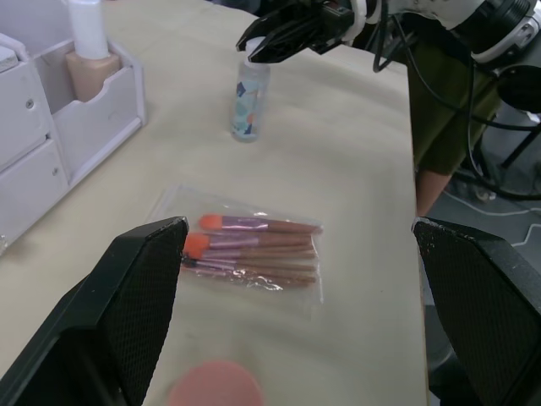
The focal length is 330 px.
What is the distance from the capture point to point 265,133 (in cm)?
40.2

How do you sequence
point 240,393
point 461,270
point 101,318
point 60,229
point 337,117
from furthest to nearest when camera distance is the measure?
1. point 337,117
2. point 60,229
3. point 240,393
4. point 461,270
5. point 101,318

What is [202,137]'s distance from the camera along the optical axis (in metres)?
0.374

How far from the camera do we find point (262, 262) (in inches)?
10.49

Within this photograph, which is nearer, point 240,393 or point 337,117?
point 240,393

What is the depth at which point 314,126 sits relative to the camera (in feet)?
1.405

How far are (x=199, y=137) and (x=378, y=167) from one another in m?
0.210

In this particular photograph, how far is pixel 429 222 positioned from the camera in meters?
0.091

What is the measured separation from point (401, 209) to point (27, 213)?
12.91 inches

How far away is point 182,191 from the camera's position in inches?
12.25

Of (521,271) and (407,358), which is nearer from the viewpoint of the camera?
(521,271)

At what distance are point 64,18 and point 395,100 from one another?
452mm

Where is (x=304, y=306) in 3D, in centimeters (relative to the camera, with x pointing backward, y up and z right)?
(-24.9, -7.9, 2.6)

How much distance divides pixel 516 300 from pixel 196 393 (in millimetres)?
183

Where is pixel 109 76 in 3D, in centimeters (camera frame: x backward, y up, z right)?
(-29.1, 11.0, -14.2)

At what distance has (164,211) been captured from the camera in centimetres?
29.0

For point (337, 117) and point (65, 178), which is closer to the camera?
point (65, 178)

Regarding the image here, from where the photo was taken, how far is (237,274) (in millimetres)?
258

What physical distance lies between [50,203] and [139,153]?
112 millimetres

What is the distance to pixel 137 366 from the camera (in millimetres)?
66

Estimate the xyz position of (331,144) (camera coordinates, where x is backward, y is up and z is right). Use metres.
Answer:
(-0.408, 0.070, 0.075)

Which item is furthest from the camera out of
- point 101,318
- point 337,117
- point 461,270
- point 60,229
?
point 337,117

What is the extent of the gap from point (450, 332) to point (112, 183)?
0.294 metres
